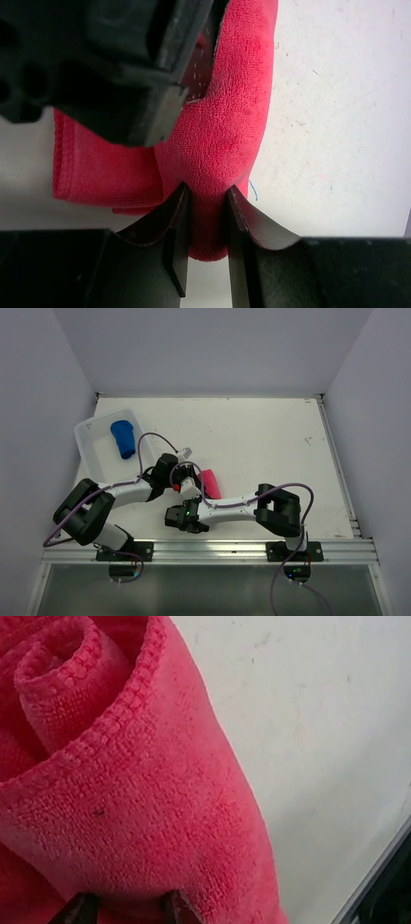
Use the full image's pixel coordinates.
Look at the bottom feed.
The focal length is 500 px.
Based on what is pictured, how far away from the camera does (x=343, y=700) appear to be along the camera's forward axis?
13.78 inches

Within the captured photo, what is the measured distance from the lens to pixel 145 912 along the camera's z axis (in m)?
0.142

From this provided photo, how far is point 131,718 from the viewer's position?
0.365 ft

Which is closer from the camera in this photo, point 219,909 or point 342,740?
point 219,909

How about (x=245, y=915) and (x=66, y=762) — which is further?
(x=245, y=915)

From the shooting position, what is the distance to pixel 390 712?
1.364ft

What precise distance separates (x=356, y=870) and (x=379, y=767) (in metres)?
0.084

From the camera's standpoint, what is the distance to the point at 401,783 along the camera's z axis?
45.6cm

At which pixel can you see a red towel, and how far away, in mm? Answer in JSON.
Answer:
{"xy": [113, 771], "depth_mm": 113}

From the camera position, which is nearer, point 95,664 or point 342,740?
point 95,664

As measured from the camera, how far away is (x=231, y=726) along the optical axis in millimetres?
256

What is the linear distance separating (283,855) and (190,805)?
18.9 cm

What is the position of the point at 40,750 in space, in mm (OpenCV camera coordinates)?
(-44, -5, 131)

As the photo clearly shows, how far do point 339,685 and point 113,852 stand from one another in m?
0.258

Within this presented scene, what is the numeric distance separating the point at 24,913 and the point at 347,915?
0.977ft

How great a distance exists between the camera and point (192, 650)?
0.754ft

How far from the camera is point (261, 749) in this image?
278mm

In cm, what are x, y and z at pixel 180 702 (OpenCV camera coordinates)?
(-0.7, -1.6, 12.4)
